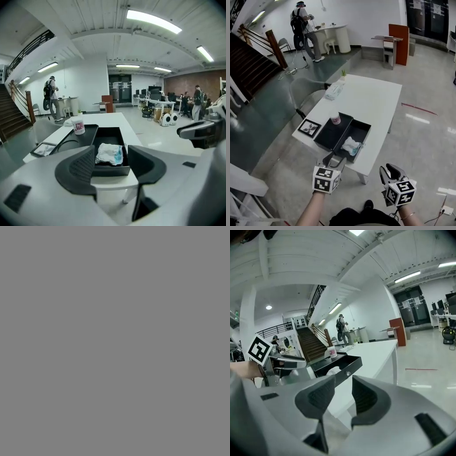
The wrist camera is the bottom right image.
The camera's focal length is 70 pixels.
I'd like to know how much farther point column 396, row 336 is than point column 327, row 363 from where the camera is. Report lengths in meters. Roughly is fine. Just the number.
Answer:
1.6
Report the depth value at the box seen at column 344, row 364. Report lengths in meters. Roughly is fine. Just the number.
Answer:
0.4
i need the depth for point column 355, row 309
Report lengths in meters. Roughly is fine. Just the number.
Answer:
3.2
How far back from the lens is point column 326, row 295 (meters)? Roughly is fine. Just the number.
Answer:
2.5
I want to know how far point column 397, row 315 is from the camera. Report lengths in meters. Roughly is fine. Just the number.
Answer:
2.3
Need depth of point column 366, row 326 from the camera. Report lengths in meters. Roughly is fine. Just the number.
Answer:
3.0
Point column 384, row 311 — depth (meters)? Roughly is fine. Just the number.
Answer:
2.2
